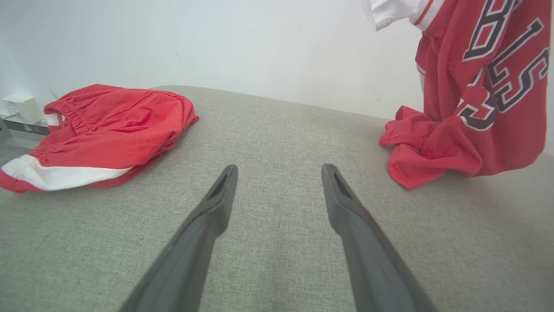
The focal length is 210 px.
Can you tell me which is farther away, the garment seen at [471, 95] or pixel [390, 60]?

pixel [390, 60]

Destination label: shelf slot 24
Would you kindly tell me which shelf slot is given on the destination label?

Shelf slot 24

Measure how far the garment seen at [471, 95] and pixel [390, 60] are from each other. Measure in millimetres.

398

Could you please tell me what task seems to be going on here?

Red clothing seems to be being handled, perhaps for folding or sorting.

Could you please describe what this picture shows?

Two gripper fingers point over a grey surface, with a crumpled red and white garment on the left and a red jersey with dark, white-edged lettering partly raised on the right.

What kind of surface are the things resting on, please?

A flat grey surface

